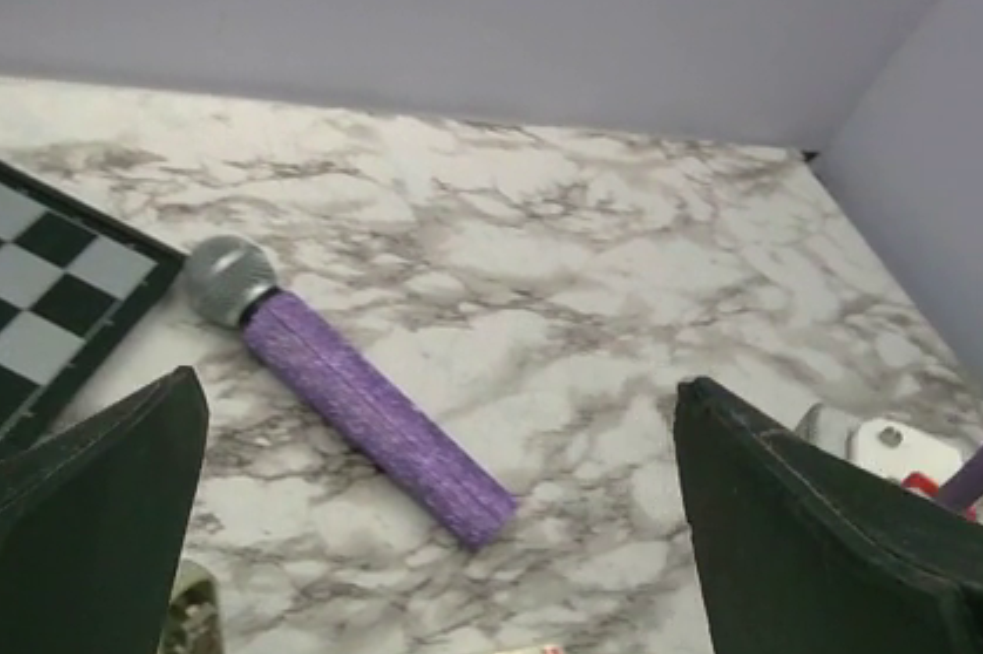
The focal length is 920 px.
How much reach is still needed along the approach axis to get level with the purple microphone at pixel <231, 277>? Roughly 10.2 in
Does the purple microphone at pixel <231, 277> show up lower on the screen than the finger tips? No
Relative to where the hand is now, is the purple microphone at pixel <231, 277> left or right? Left
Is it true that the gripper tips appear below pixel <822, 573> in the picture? No
